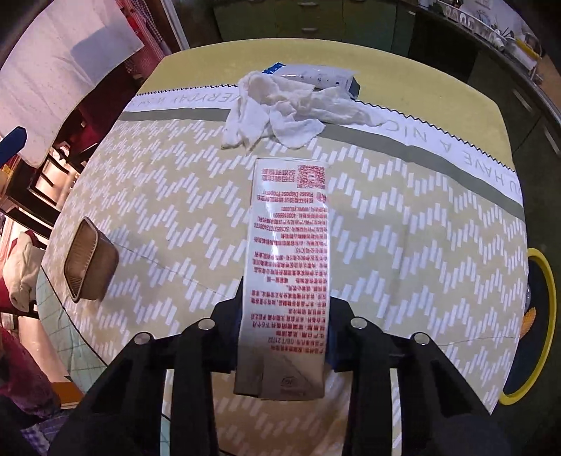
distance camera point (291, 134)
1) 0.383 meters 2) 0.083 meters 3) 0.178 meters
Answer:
3
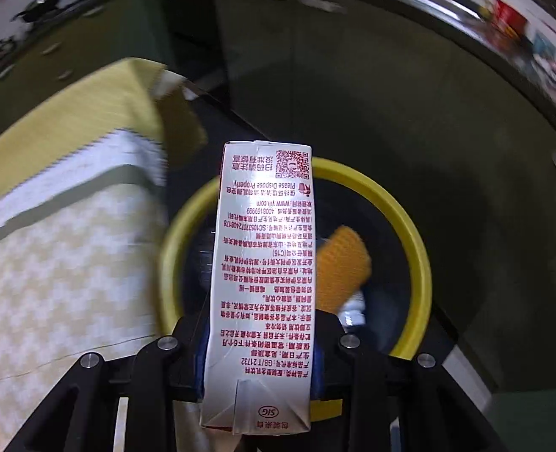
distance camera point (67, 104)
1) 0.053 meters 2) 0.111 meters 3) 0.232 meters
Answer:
3
